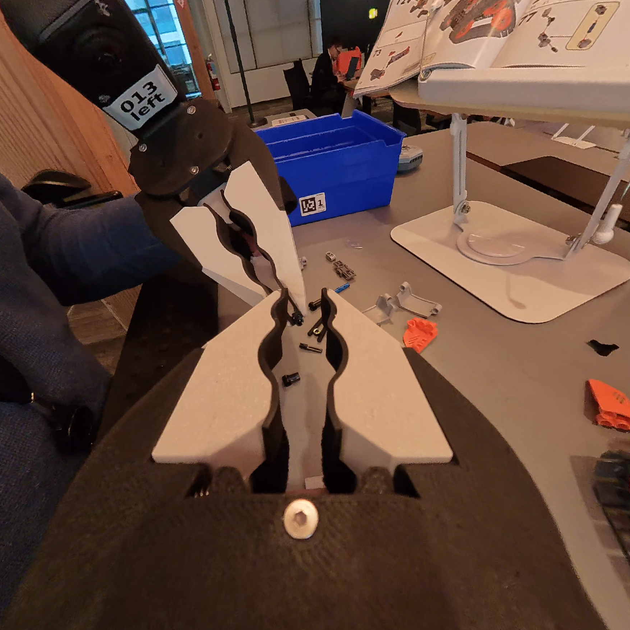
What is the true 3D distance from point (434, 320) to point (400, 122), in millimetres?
about 2862 millimetres
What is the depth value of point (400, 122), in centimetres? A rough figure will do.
about 256 centimetres
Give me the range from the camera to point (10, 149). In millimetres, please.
about 492 millimetres
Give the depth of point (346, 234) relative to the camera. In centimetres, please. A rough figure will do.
about 44 centimetres
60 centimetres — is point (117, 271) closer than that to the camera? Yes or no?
yes
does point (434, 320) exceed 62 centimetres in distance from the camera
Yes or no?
no
